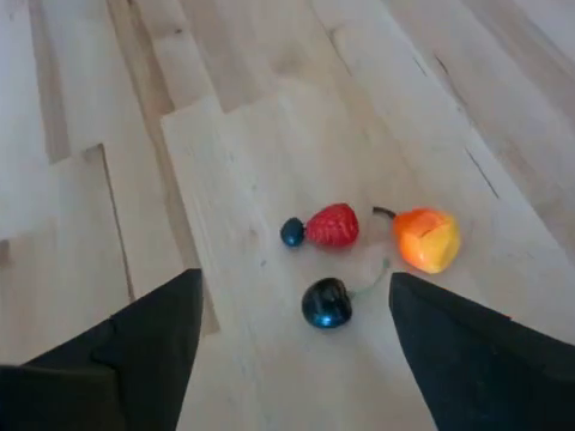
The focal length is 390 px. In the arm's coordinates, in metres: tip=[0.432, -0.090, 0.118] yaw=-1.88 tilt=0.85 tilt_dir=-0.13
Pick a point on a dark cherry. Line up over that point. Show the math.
Dark cherry: pixel (327, 303)
Spot straight below the gripper: (323, 347)
Offset right in the picture ≈ 0.005 m
Offset up in the picture ≈ 0.017 m
Picture right, in the arm's axes = (cos(yaw), sin(yaw)) = (cos(-1.88), sin(-1.88)) = (-0.304, -0.953)
Picture up, in the arm's axes = (-sin(yaw), cos(yaw)) = (0.953, -0.304)
Move = offset right · picture right + offset up · picture up = 0.005 · (-0.304, -0.953) + 0.017 · (0.953, -0.304) = (0.015, -0.010) m
Goal = tip + move = (0.432, -0.090) + (0.015, -0.010) = (0.447, -0.100) m
Distance to move = √(0.015² + (-0.010)²) = 0.018 m
Lined up to begin with (within 0.02 m)? 0.018 < 0.02, so yes
